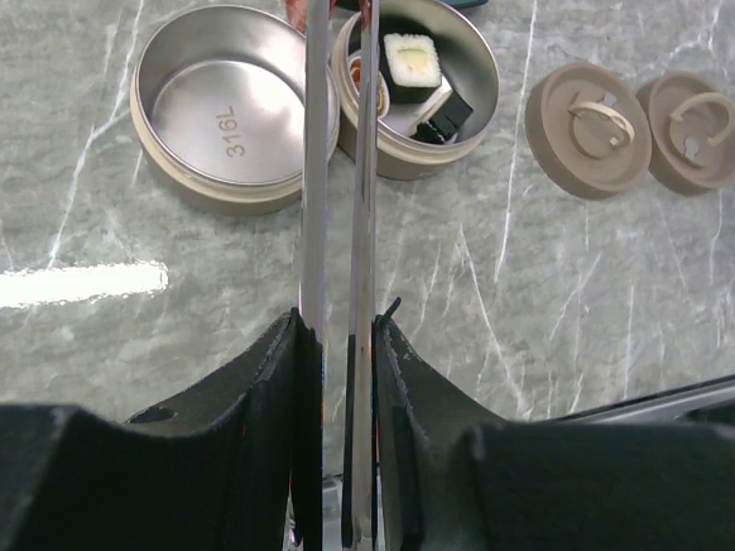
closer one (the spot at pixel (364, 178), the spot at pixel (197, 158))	spot at pixel (364, 178)
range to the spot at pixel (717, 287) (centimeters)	44.5
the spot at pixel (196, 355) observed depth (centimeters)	28.6
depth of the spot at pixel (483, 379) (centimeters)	34.6
